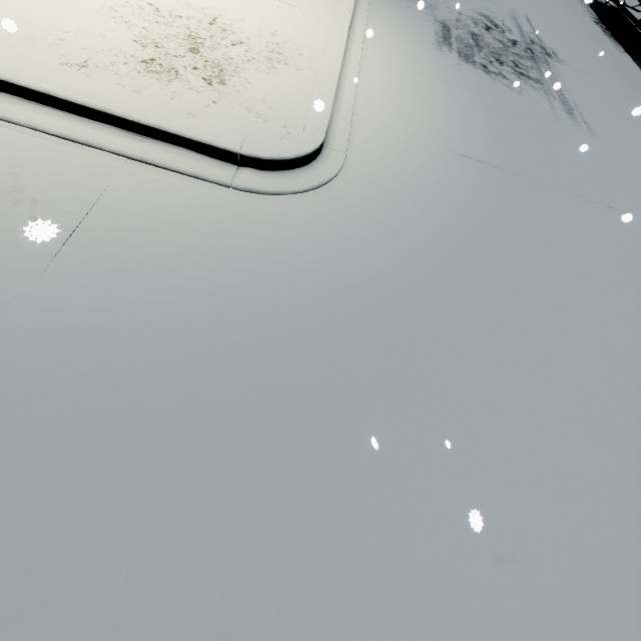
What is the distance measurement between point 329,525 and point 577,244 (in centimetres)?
621

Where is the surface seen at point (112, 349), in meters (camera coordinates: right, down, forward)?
(-1.88, 0.26, 2.90)

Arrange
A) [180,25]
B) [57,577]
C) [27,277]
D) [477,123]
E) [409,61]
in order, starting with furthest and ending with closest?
[409,61]
[477,123]
[180,25]
[27,277]
[57,577]

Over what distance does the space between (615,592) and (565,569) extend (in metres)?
0.53

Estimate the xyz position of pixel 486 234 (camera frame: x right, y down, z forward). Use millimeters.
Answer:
(2667, -1378, 5156)

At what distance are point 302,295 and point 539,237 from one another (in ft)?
14.7

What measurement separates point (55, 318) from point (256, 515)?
248 cm

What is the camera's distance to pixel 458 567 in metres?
2.76

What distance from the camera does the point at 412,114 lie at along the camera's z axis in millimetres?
6473

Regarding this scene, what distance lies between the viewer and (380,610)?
2.49 m

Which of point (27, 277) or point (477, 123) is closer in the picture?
point (27, 277)

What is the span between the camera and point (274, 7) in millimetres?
6637

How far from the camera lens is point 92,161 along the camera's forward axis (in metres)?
3.87

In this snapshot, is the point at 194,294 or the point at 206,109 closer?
the point at 194,294

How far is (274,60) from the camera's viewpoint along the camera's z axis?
559cm

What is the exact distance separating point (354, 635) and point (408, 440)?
5.04 feet

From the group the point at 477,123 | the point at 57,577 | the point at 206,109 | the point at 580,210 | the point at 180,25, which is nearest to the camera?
the point at 57,577

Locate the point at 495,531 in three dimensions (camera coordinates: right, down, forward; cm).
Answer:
(163, 196, 298)

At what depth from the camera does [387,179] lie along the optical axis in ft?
17.1

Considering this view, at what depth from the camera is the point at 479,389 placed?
3688 mm

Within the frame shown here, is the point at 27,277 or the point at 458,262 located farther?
the point at 458,262

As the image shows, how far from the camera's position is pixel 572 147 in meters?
7.70

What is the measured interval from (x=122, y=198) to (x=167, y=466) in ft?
9.94
